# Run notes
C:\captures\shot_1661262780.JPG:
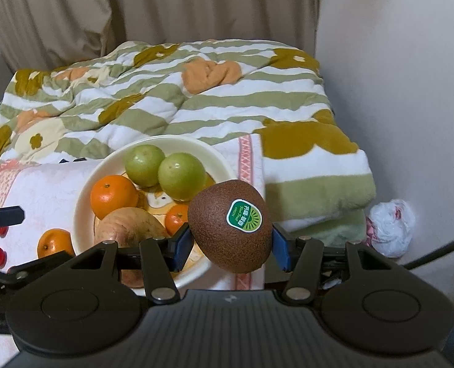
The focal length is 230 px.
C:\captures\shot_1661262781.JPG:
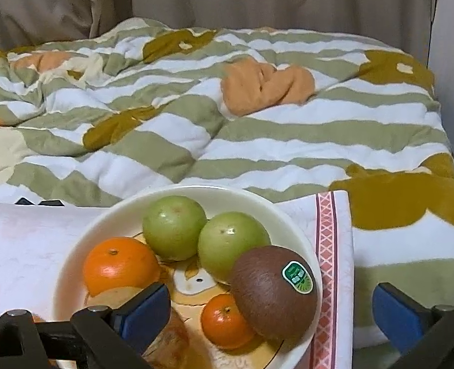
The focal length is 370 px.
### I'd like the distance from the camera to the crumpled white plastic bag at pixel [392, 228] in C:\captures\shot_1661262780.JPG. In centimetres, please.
48.7

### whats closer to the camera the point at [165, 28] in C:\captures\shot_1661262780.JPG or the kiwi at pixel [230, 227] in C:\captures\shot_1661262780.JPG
kiwi at pixel [230, 227] in C:\captures\shot_1661262780.JPG

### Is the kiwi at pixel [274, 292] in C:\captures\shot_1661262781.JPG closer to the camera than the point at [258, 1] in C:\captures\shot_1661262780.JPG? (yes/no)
yes

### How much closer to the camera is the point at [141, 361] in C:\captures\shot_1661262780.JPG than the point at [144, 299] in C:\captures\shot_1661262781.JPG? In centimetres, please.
8.1

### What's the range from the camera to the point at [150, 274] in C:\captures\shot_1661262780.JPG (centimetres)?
7.0

